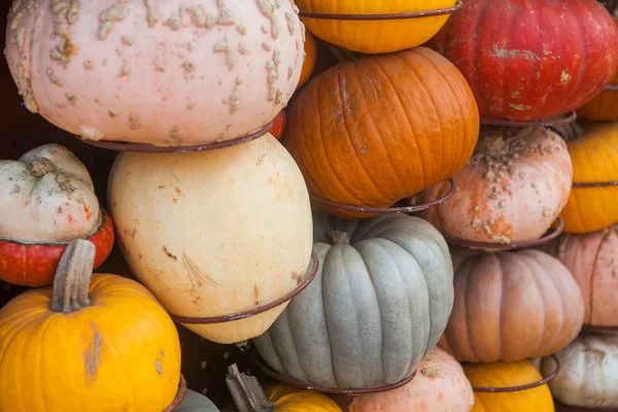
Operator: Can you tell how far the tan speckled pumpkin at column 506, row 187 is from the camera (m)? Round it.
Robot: 1.71 m or so.
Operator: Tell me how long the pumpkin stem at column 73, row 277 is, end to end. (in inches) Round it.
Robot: close to 3 in
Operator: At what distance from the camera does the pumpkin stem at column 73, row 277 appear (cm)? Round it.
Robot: Roughly 120 cm from the viewpoint.
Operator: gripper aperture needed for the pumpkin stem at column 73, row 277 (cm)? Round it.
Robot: It measures about 4 cm.
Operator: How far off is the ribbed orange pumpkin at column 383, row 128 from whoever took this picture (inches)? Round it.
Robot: About 59 in.
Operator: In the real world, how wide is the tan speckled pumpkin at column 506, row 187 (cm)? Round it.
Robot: It's about 23 cm across.
